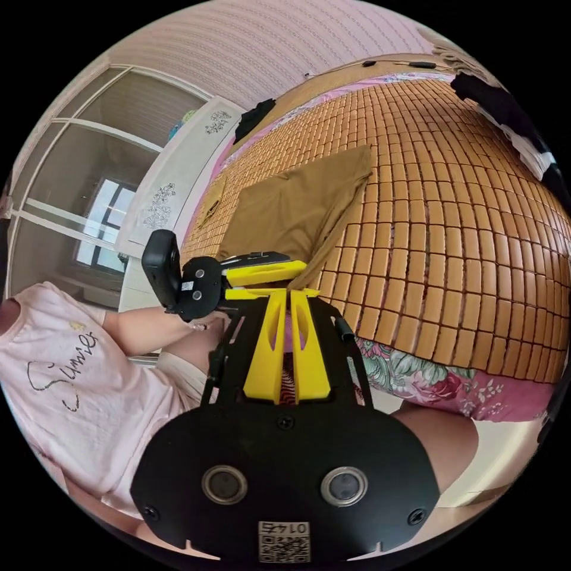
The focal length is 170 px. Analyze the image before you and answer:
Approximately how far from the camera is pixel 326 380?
6.2 centimetres

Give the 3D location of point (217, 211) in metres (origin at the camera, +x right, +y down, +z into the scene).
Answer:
(-0.307, -0.353, 0.652)

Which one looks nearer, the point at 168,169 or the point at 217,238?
the point at 217,238

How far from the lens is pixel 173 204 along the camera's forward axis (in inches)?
38.24

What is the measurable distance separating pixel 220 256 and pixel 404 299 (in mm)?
467

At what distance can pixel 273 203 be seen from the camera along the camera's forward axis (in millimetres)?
354

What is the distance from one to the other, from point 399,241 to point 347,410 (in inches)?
7.64

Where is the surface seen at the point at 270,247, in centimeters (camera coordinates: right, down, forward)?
(-3.2, -8.6, 31.4)

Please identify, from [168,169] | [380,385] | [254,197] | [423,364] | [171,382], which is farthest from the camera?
[168,169]

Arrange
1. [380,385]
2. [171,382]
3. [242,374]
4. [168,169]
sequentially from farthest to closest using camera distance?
[168,169], [171,382], [380,385], [242,374]

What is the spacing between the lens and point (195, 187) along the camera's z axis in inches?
40.88

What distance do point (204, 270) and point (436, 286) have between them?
266mm

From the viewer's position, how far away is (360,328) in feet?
0.595

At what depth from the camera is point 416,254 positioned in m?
0.151

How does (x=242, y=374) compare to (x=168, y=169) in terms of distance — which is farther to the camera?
(x=168, y=169)

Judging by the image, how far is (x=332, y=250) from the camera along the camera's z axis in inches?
9.01

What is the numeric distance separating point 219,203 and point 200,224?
0.191 meters

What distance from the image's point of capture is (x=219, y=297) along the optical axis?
0.180 metres

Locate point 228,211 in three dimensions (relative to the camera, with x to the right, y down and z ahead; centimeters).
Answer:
(-21.1, -29.1, 54.5)

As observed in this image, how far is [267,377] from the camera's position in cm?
6.3

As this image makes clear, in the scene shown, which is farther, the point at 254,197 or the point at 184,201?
the point at 184,201

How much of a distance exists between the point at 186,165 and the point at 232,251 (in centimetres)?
119.6

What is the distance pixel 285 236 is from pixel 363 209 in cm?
14.3
